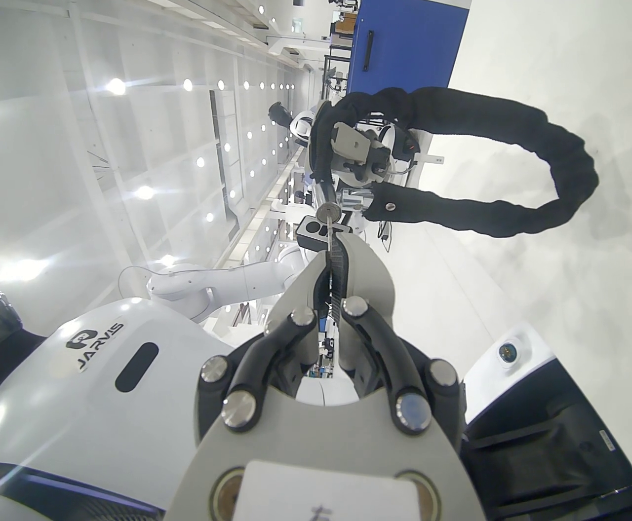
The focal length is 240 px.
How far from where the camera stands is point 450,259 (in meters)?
1.429

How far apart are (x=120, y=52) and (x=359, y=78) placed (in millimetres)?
3891

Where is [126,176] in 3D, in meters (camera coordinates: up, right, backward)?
(1.013, -2.829, -3.276)

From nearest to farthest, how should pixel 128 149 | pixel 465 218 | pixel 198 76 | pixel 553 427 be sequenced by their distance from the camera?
pixel 465 218, pixel 553 427, pixel 128 149, pixel 198 76

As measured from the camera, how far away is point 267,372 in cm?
6.9

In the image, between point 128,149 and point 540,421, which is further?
point 128,149

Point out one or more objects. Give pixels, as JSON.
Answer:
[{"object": "lock", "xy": [327, 212]}, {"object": "black sleeved cable", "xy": [568, 167]}]

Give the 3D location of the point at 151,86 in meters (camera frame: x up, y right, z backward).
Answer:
(2.475, -2.621, -3.431)

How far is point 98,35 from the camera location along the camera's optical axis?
8.599ft

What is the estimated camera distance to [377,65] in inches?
43.10

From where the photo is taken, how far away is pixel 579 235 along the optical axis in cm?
22.6

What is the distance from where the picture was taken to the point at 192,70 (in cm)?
409.8

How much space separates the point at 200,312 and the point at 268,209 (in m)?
5.961

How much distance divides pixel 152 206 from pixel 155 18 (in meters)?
2.897

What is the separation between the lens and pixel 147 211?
3658 millimetres

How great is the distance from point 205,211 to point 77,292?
2.627 m

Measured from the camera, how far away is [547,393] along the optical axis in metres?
0.526

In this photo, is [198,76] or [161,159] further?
[198,76]
